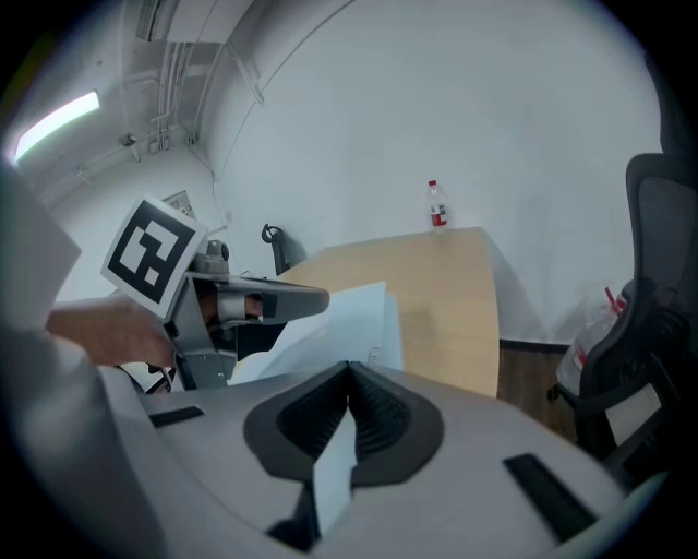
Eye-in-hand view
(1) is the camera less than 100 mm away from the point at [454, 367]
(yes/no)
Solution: No.
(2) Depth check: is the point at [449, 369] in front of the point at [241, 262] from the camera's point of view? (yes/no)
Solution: Yes.
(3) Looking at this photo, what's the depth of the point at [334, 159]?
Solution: Looks like 823 mm.
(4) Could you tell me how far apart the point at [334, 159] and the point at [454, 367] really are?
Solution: About 1055 mm.
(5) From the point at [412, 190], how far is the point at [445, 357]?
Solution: Roughly 739 mm.
